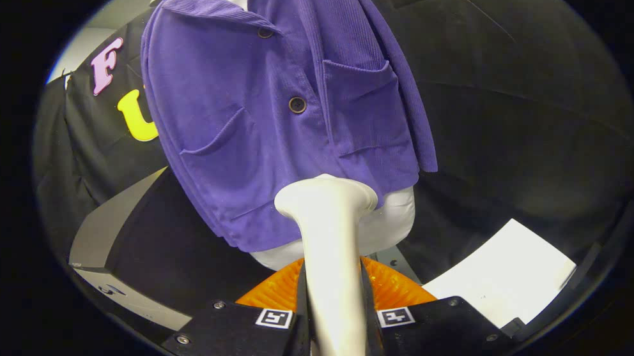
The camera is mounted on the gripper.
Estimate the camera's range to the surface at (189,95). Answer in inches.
8.9 in

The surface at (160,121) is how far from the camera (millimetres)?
241 mm

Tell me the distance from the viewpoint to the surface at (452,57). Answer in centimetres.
43.4 cm

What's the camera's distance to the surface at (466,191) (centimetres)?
63.9 cm

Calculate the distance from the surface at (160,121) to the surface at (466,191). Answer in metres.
0.904 m

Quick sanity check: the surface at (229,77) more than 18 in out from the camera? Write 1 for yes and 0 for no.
0

